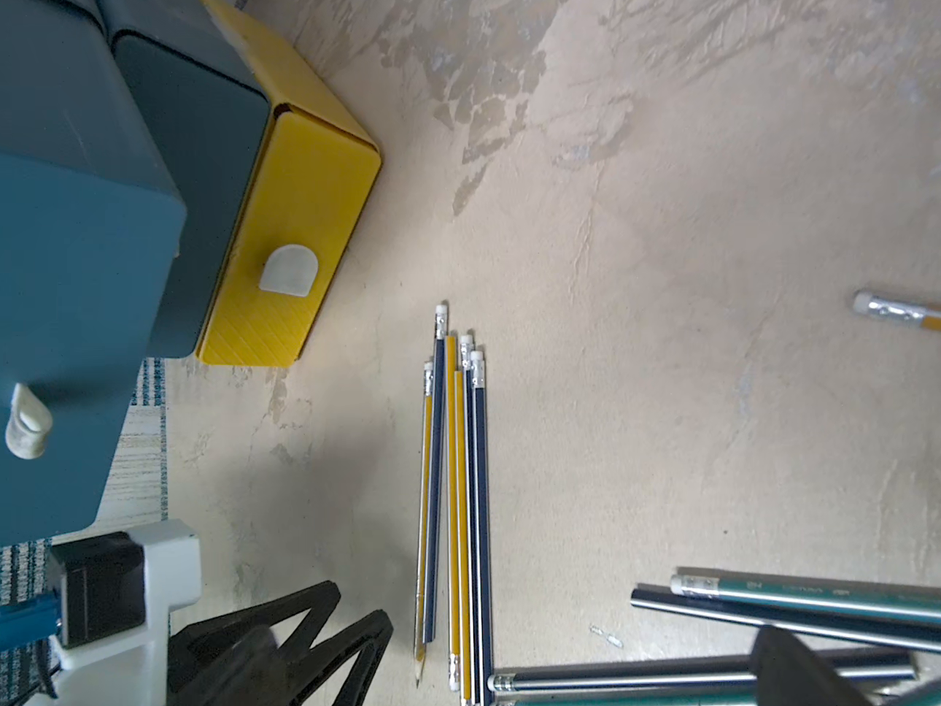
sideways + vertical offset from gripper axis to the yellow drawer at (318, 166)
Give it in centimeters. 12.9 to the left, 6.1 up
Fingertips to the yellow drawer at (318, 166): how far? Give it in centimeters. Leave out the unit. 30.9
